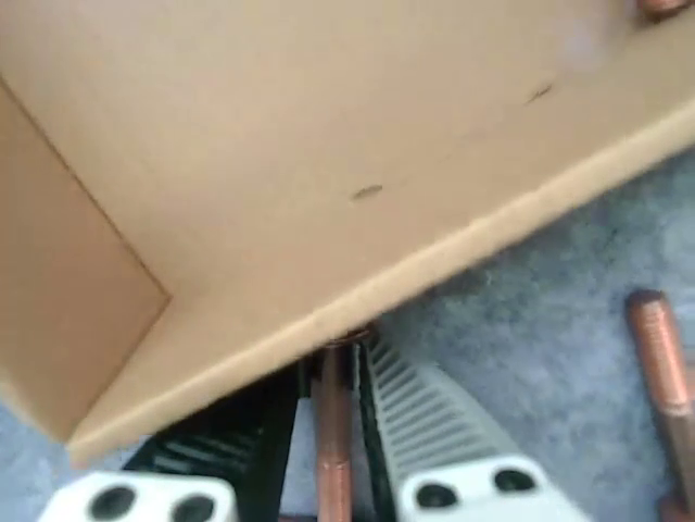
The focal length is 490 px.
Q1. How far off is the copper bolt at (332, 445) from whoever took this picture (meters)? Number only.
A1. 0.117

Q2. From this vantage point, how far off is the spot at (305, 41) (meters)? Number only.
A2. 0.099

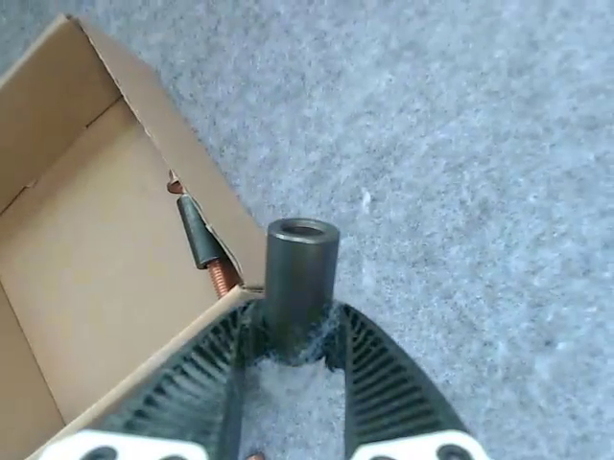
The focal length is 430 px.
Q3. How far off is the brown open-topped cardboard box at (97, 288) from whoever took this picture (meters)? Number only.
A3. 0.227

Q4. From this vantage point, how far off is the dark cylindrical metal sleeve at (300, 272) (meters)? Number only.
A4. 0.105

